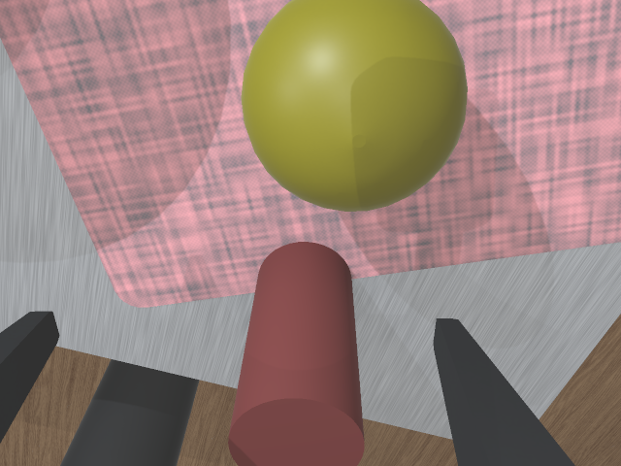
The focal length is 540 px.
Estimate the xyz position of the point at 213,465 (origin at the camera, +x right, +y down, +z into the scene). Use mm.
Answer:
(-277, 668, 1553)

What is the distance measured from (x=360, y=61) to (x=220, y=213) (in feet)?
0.358

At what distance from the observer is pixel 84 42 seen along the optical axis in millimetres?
189

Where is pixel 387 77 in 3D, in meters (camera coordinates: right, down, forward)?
(0.019, -0.038, 0.130)

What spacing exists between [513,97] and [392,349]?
126 mm

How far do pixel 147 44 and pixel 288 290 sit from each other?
10.0 cm

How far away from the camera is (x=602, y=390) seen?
1.371 metres

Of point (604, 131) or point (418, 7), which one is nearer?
point (418, 7)

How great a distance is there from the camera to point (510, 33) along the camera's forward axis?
7.25 inches

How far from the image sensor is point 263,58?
0.468 ft

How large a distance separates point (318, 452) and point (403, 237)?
96mm

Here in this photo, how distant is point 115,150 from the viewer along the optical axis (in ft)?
0.686

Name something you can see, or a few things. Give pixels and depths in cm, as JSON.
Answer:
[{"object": "ball", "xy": [354, 100], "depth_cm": 13.1}, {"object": "cylinder", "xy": [300, 365], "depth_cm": 16.5}]

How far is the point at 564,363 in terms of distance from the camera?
0.260m

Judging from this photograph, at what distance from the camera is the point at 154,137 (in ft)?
0.675

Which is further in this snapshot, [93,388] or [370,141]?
[93,388]

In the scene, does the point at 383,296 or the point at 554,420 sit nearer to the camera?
the point at 383,296

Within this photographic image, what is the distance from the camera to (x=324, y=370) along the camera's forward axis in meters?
0.166
